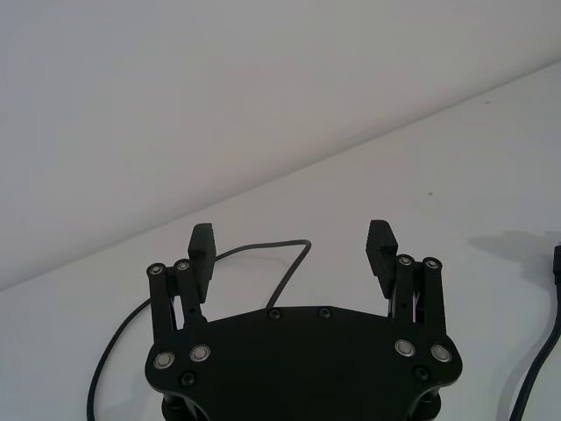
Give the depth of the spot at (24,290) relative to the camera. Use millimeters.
About 450 millimeters.
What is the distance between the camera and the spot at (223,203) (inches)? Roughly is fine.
It's 20 inches away.
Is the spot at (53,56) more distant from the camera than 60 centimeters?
No.
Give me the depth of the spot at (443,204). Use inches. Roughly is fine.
17 inches or so.
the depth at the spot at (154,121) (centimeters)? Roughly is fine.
Approximately 43 centimeters.
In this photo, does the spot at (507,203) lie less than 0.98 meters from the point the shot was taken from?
Yes.
